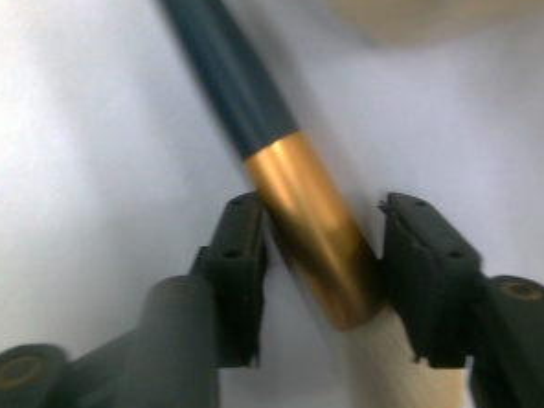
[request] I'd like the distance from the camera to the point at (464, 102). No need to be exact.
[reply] ~105 mm
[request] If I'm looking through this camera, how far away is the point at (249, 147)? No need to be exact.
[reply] ~84 mm
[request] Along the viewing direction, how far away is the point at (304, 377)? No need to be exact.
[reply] ~118 mm
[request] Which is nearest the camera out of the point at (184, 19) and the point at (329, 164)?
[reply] the point at (184, 19)
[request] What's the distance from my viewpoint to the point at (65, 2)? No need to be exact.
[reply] ~105 mm
